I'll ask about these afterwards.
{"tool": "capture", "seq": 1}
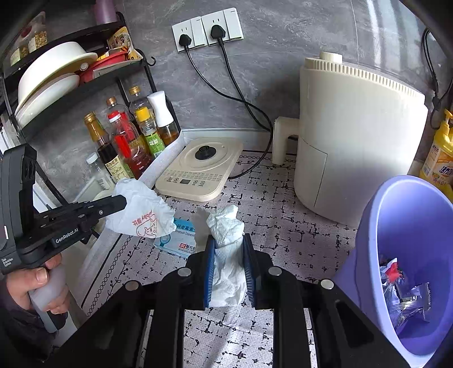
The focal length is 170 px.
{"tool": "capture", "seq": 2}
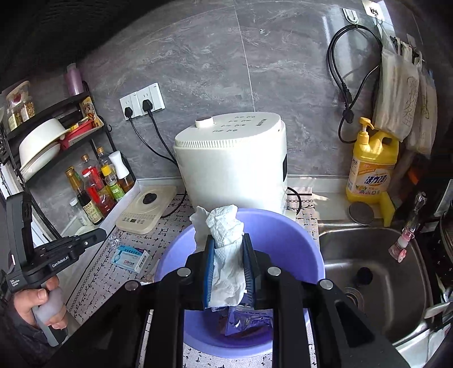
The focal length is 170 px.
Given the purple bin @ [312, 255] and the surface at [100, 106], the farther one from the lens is the surface at [100, 106].
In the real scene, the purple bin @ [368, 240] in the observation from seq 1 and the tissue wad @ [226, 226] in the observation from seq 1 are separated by 10 cm, point to point.
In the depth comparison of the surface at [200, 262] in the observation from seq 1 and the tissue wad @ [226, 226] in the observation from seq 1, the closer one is the surface at [200, 262] in the observation from seq 1.
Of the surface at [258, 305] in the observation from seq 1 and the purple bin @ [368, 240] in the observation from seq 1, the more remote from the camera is the purple bin @ [368, 240] in the observation from seq 1.
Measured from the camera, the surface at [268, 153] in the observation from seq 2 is 25 cm away.
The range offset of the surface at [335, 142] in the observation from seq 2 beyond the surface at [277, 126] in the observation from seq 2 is 13 cm.
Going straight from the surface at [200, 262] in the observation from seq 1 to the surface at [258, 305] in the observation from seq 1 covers 4 cm.
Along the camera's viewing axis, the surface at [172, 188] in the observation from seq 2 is 60 cm out.
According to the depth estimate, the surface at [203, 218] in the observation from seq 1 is 15 cm from the camera.
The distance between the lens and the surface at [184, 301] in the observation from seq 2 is 6 cm.
